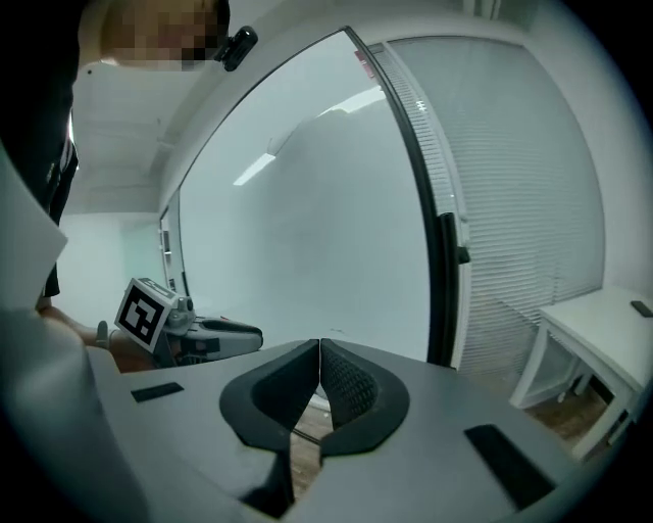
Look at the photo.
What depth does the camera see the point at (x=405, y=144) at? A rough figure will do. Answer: 18 cm
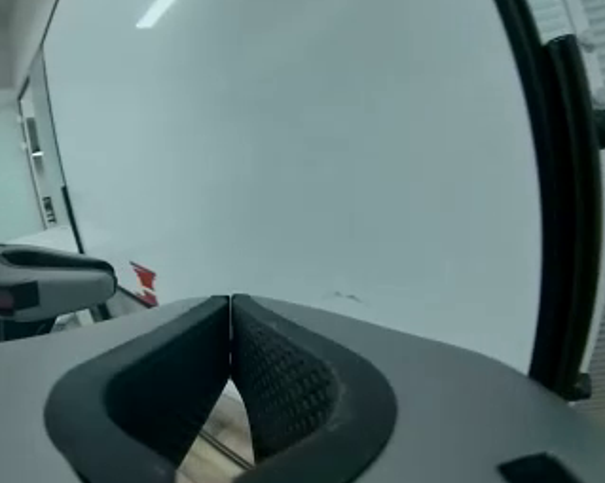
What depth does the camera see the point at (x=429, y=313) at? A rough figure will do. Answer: 25 cm
